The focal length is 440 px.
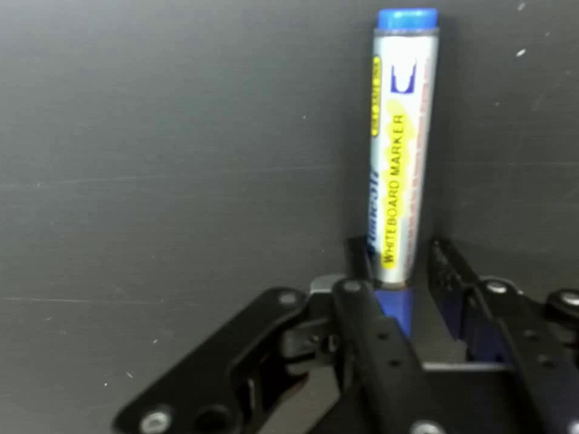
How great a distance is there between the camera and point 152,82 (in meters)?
0.16

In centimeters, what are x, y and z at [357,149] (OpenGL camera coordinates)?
(2.4, 2.4, -15.8)

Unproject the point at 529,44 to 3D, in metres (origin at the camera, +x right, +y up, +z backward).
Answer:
(0.075, 0.054, -0.133)

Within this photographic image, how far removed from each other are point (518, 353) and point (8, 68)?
0.19 meters

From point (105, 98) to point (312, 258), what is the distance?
0.328 ft

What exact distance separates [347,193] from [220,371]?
0.09 metres

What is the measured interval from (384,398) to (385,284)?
0.09 meters

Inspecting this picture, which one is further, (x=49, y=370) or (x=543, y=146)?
(x=49, y=370)

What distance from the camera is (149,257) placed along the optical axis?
0.20 m

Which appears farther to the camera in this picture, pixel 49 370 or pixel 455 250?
pixel 49 370

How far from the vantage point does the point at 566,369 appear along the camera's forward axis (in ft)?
0.27

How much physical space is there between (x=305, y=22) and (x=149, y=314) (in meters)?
0.15

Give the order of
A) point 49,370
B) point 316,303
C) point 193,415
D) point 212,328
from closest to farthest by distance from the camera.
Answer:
1. point 193,415
2. point 316,303
3. point 212,328
4. point 49,370

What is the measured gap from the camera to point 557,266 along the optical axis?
0.532 ft

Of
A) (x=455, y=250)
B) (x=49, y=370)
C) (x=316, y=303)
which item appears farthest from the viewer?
(x=49, y=370)

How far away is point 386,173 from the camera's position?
0.14 meters

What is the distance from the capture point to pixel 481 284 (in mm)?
125

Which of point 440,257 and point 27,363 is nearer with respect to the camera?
point 440,257

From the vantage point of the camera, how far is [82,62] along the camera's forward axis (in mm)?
166

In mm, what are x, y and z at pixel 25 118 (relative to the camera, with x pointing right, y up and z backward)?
(-102, 38, -181)

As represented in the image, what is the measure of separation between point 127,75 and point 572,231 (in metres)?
0.17

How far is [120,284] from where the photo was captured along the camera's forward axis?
0.21m

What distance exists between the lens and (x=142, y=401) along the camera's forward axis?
0.09m
